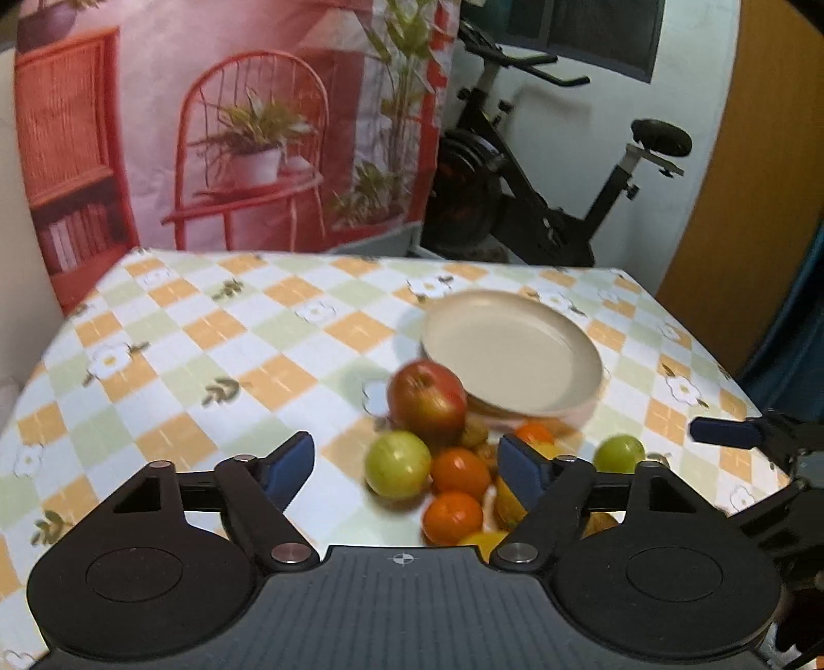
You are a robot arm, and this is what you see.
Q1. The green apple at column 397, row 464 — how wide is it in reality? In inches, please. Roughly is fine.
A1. around 2 in

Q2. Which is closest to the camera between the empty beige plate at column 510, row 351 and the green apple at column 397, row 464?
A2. the green apple

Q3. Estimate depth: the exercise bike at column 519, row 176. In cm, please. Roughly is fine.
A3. around 120 cm

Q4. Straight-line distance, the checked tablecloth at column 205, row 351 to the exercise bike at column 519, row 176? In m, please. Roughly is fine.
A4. around 1.21 m

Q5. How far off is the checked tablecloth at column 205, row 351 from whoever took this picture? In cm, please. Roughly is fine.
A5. around 35 cm

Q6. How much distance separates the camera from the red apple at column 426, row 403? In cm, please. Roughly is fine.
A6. around 27 cm

